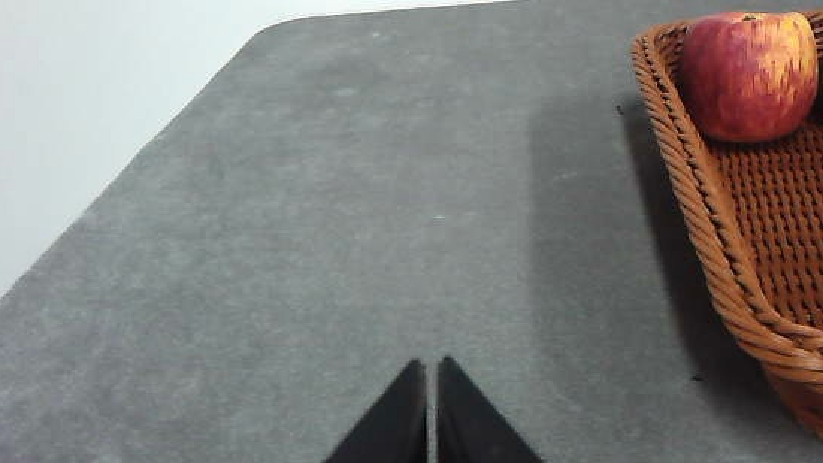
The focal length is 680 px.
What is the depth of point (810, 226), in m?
0.32
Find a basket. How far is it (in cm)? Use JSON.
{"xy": [787, 215], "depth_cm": 32.4}
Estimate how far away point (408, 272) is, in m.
0.34
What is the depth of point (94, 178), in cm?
85.5
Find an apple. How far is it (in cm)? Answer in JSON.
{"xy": [747, 64], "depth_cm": 34.4}
